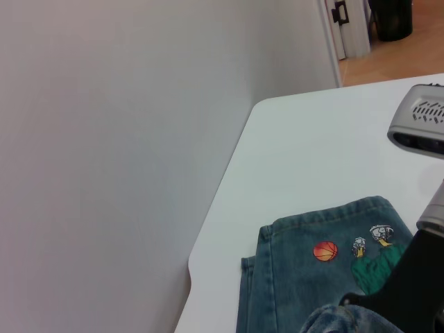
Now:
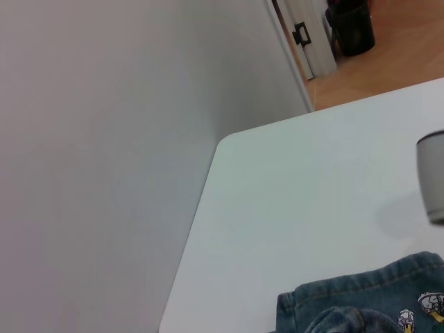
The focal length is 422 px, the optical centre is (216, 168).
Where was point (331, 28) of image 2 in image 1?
[370, 10]
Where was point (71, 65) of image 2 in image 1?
[143, 14]
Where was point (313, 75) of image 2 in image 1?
[345, 56]
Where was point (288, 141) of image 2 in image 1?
[320, 111]
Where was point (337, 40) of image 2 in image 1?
[375, 23]
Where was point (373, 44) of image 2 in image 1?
[410, 32]
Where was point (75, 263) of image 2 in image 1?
[132, 186]
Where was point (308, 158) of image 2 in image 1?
[337, 129]
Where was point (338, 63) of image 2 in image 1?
[373, 47]
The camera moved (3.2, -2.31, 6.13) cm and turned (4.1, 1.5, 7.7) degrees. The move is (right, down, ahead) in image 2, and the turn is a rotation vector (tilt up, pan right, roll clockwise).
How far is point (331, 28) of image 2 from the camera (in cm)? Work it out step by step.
In image 1: (370, 10)
Lens distortion: small
Corrected for the turn = (370, 10) rotated by (-4.1, -1.5, -7.7) degrees = (334, 27)
Parallax in x = 334 - 331 = 3 px, too small to triangulate
Depth by eye ≈ 203.4 cm
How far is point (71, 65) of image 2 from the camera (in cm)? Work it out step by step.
In image 1: (143, 14)
Lens distortion: small
Corrected for the turn = (143, 14) rotated by (-4.1, -1.5, -7.7) degrees = (116, 58)
Parallax in x = 116 - 71 = 45 px
Pixels from centre = 116 - 216 = -100 px
Depth = (focal length * move right - pixels from centre * move ahead) / parallax = (422 * 3.2 - (-100) * 6.13) / 45 = (1350.4 - (-613)) / 45 = 1963.4 / 45 = 43.6 cm
